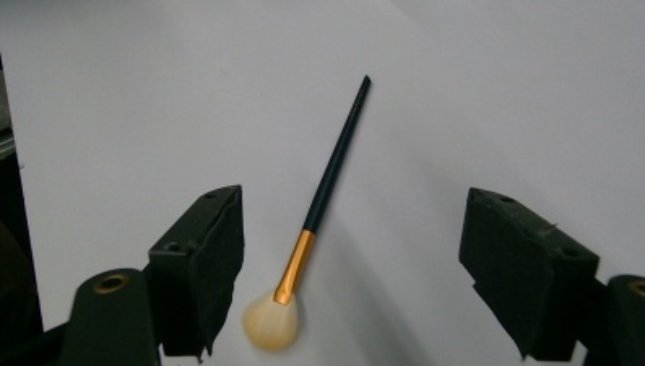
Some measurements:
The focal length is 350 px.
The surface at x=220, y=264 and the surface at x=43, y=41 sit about 316 mm from each other.
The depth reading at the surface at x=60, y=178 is 215 mm.
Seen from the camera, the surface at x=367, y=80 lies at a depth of 220 mm.
